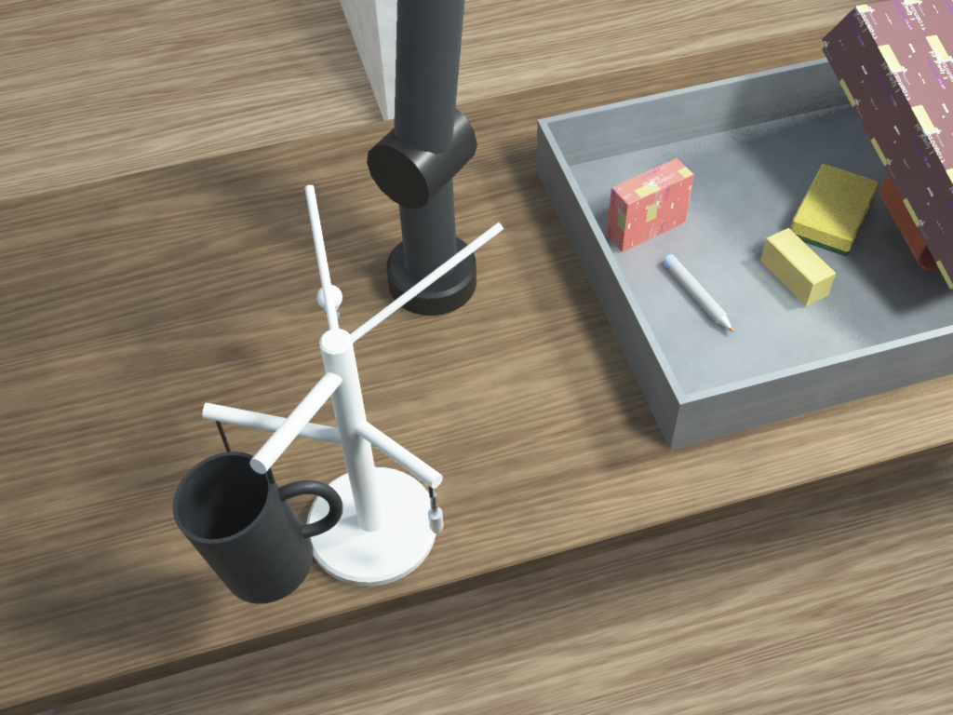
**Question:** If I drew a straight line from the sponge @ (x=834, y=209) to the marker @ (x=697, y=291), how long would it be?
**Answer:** 18.7 cm

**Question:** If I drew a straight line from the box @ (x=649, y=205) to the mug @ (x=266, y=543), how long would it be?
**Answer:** 58.6 cm

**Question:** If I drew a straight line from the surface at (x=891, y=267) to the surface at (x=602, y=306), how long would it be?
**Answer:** 31.1 cm

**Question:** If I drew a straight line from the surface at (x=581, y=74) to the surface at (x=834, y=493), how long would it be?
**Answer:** 114.6 cm

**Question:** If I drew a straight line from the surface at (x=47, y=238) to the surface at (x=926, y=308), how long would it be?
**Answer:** 94.5 cm

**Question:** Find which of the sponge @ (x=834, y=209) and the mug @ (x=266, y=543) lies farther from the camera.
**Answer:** the sponge

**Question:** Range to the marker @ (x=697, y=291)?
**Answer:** 114.1 cm

